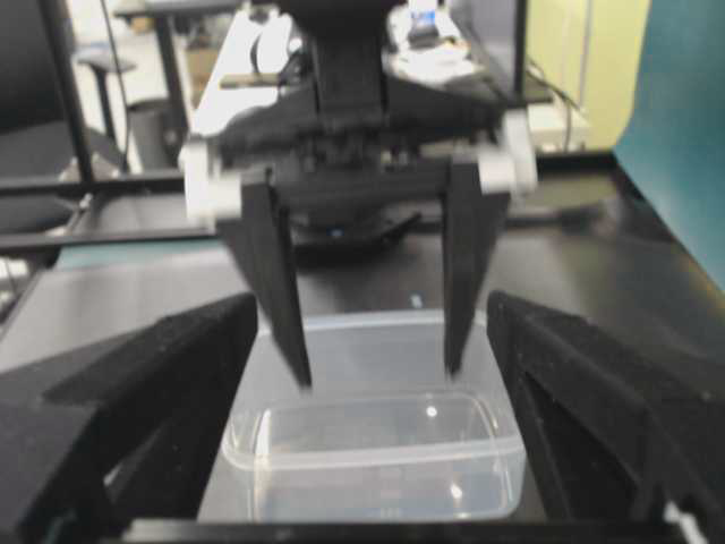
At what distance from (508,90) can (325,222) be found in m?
0.507

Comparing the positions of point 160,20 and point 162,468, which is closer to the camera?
point 162,468

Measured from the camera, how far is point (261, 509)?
434 mm

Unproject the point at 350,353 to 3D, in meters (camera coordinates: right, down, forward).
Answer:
(-0.005, 0.051, 0.538)

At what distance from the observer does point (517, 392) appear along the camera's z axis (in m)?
0.137

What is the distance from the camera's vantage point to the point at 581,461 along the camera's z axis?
12.1cm

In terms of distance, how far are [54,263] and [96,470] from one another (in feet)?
2.345

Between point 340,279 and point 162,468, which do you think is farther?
point 340,279

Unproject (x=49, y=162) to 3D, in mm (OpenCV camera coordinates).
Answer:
(-614, -239, 1462)

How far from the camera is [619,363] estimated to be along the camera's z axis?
0.103 metres

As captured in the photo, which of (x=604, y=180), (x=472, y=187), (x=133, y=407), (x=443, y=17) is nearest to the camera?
(x=133, y=407)

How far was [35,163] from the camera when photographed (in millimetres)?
1458

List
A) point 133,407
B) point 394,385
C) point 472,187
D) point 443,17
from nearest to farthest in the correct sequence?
point 133,407 → point 472,187 → point 394,385 → point 443,17

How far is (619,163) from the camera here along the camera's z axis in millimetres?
904

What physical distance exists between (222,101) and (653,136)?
0.709 metres

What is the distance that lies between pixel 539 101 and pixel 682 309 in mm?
662

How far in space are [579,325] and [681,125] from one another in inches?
28.20

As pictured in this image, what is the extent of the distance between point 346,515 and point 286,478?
0.158 feet

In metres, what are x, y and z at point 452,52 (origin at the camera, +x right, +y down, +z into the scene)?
(0.182, -0.443, 1.419)

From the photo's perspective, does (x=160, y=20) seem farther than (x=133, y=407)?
Yes

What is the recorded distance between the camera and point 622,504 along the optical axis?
11.5cm

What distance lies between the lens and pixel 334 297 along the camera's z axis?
67.0cm

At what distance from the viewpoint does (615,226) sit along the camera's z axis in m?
0.760
